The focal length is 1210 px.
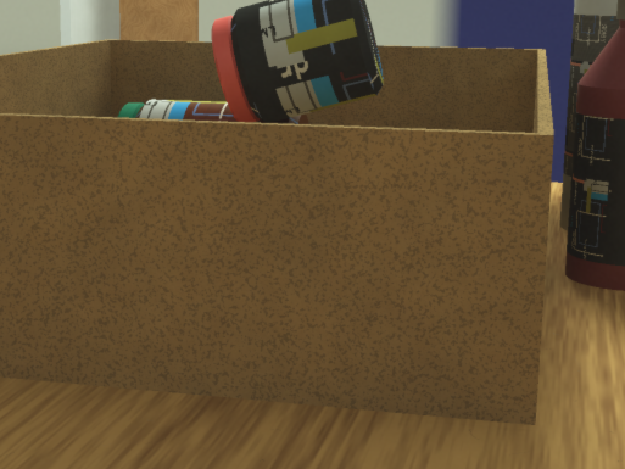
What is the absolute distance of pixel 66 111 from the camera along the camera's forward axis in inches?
40.15

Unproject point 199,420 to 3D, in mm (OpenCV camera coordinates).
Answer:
(-47, 77, 498)

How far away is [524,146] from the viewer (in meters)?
0.482

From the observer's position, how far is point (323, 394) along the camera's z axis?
0.518 meters

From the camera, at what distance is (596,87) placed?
28.13 inches

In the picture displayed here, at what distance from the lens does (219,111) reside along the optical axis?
0.928 meters

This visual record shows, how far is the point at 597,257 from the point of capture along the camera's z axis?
0.728 metres

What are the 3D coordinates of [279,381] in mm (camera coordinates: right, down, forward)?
(-14, 63, 520)

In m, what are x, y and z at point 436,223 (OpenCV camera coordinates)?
(0.050, -0.004, 0.494)

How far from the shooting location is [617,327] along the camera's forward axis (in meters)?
0.650

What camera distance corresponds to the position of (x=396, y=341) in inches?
19.97

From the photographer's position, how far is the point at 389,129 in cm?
49.0

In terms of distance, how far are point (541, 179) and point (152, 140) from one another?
6.32 inches

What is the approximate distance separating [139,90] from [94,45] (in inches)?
2.63
